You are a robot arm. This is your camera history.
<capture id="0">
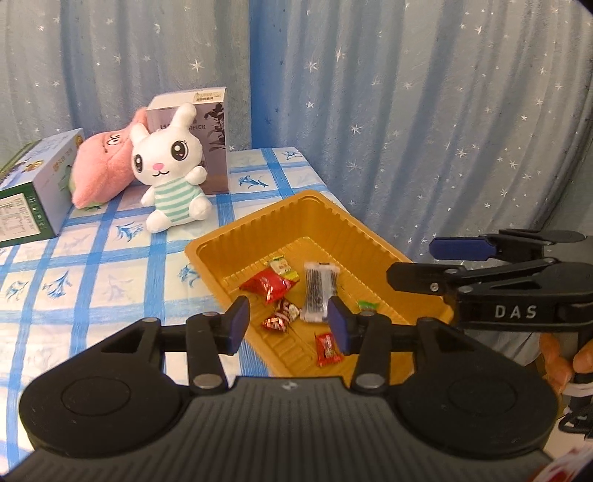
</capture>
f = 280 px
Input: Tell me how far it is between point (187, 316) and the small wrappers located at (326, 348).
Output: 17.6 centimetres
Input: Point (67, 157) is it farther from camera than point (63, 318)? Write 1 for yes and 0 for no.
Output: 1
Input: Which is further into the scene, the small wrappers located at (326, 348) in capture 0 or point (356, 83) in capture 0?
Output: Point (356, 83) in capture 0
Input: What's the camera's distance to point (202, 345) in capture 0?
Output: 7.6 centimetres
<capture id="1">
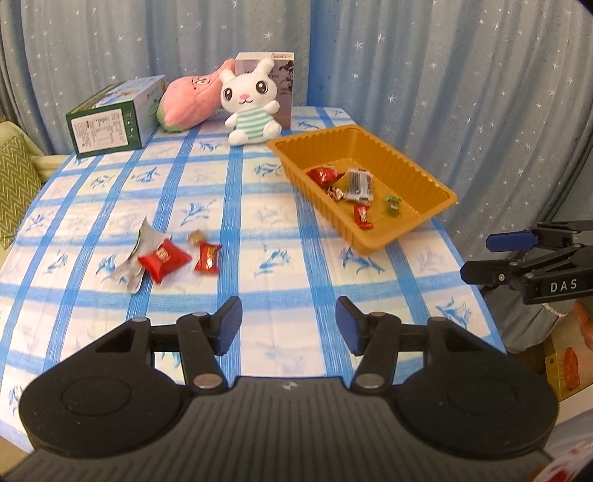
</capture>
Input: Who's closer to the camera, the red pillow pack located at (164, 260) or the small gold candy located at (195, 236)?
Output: The red pillow pack
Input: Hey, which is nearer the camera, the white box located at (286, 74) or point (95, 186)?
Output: Point (95, 186)
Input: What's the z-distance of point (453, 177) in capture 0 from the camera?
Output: 77.3 centimetres
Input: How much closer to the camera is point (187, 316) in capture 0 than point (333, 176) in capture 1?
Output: 13.4 centimetres
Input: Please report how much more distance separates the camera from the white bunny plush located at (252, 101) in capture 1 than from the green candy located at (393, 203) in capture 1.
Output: 7.9 centimetres
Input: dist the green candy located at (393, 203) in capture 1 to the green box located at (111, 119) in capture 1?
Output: 62.2 centimetres
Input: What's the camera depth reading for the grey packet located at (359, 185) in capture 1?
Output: 45.6 centimetres
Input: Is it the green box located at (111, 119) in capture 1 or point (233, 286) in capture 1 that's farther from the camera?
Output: The green box located at (111, 119) in capture 1
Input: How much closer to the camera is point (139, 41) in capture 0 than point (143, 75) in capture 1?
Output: 25.5 centimetres
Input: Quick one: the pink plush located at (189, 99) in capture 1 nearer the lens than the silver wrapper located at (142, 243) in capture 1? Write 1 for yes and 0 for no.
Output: 0
